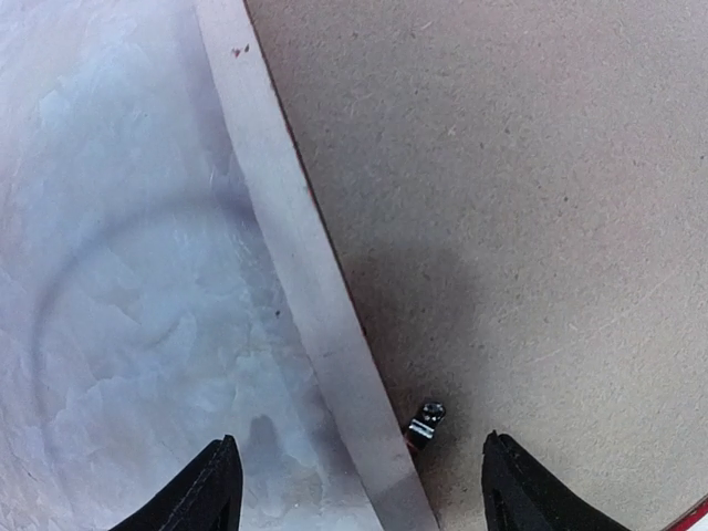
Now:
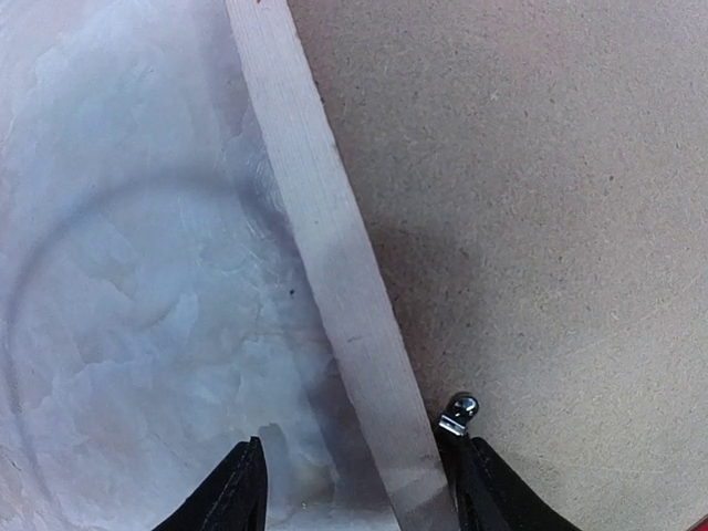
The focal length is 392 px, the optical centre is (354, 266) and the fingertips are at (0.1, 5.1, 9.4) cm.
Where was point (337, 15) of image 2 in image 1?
[308, 63]
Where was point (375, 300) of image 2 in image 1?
[345, 320]
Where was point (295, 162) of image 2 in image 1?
[273, 203]
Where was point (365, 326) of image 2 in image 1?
[337, 343]
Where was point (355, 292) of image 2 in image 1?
[328, 314]
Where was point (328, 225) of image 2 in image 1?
[302, 257]
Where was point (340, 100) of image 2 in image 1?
[312, 143]
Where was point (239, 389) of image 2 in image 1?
[234, 400]
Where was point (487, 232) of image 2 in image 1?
[446, 256]
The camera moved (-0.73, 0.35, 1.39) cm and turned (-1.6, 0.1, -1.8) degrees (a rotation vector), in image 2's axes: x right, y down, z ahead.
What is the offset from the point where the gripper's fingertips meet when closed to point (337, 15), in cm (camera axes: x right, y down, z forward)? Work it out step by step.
In image 1: (308, 63)
Lens distortion: too large to triangulate
Depth ~ 9.3 cm
Right of the camera ~ -0.5 cm
Down from the camera ~ -7.0 cm
Offset = (right, down, depth) - fingertips = (-0.5, -7.0, 9.3) - (0.1, 5.1, 9.4) = (-0.6, -12.1, -0.1) cm
Between the fingers? no
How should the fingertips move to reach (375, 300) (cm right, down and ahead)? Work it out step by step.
In image 1: (345, 320)
Lens distortion: small
Without the rotation = (345, 320) rotated by (1.6, -0.1, 1.8) degrees = (343, 309)
Shift in x = 343 - 375 = -32 px
Pixels from centre = 343 - 354 = -11 px
Depth = (focal length * move right - pixels from centre * move ahead) / shift = (392 * (-0.73) - (-11) * 1.39) / (-32) = (-286.16 - (-15.29)) / (-32) = -270.87 / (-32) = 8.5 cm
Right of the camera = (x - centre x) * depth / focal length = (375 - 354) * 8.5 / 392 = 0.5 cm
Down from the camera = (y - centre y) * depth / focal length = (300 - 266) * 8.5 / 392 = 0.7 cm
Offset = (right, down, depth) - fingertips = (0.5, 0.7, 8.5) - (0.1, 5.1, 9.4) = (0.4, -4.4, -0.9) cm
Between the fingers? no
